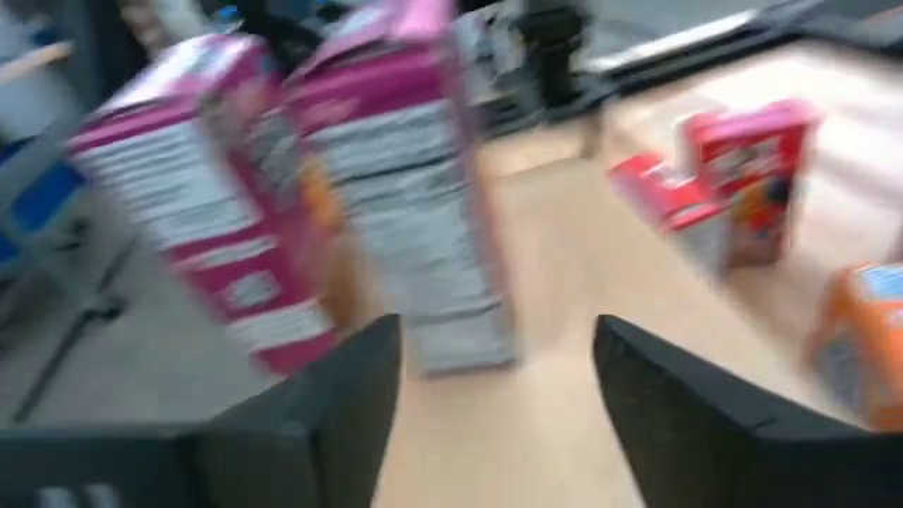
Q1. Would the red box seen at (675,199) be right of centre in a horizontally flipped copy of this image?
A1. no

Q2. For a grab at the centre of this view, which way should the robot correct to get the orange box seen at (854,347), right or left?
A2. right

